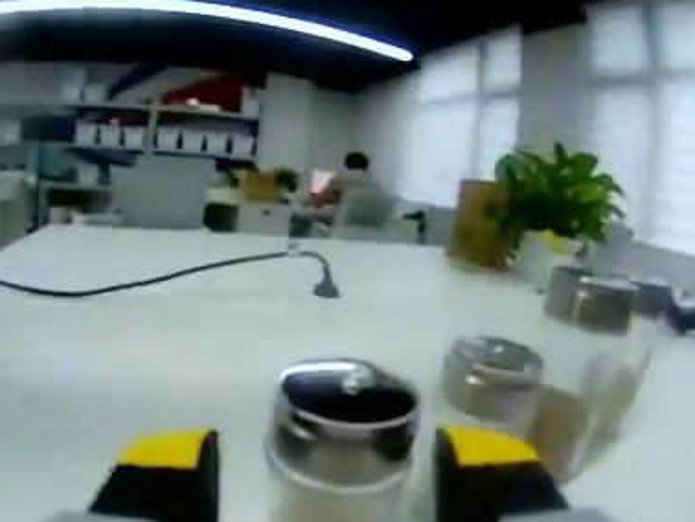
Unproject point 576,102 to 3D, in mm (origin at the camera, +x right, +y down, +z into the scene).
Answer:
(1727, -1183, 2331)

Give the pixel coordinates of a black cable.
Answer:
(153, 280)

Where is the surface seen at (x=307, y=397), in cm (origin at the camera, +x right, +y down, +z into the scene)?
(-1.1, 3.9, 10.5)

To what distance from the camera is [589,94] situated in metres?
2.211

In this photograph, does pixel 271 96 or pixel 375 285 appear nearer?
pixel 375 285

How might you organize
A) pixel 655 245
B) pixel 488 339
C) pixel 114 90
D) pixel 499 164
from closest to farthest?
1. pixel 488 339
2. pixel 499 164
3. pixel 655 245
4. pixel 114 90

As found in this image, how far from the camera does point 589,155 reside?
2.670ft

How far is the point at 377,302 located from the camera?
555 mm

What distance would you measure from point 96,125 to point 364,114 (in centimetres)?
382.0

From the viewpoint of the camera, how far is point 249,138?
4893mm

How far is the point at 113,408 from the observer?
0.196 metres

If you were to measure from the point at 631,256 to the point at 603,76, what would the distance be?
1300 millimetres

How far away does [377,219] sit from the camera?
2.707 m

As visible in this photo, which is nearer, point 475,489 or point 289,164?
point 475,489

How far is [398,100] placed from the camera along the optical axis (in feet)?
15.119

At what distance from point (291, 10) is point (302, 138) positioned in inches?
86.70

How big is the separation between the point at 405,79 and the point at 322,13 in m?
1.530

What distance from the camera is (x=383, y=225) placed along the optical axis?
107.89 inches
